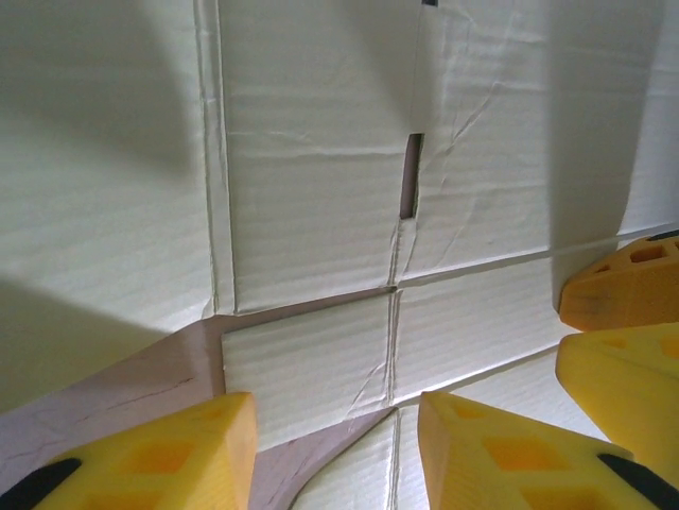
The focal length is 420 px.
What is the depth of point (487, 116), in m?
0.10
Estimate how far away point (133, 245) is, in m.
0.07
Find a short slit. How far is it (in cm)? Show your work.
Location: (408, 176)
Endpoints: (407, 218), (415, 134)
Size in the image = √((415 - 407)² + (218 - 134)²) = 84 px
Actual size ≈ 2.0 cm
Depth = focal length × actual size / size in the image = 420 × 2.0 / 84 = 10.0 cm
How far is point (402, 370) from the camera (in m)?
0.12
